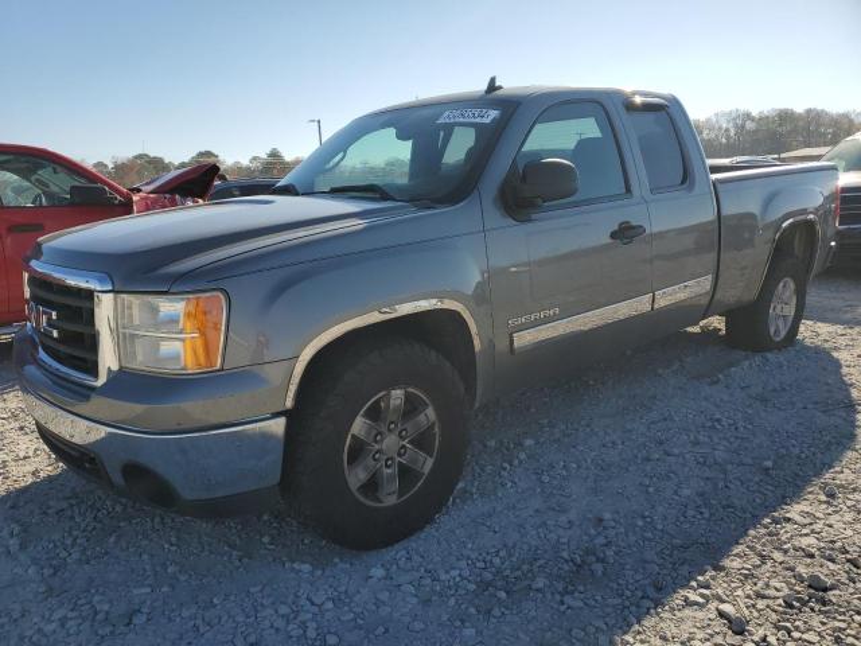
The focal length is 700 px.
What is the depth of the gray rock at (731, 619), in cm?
246.1
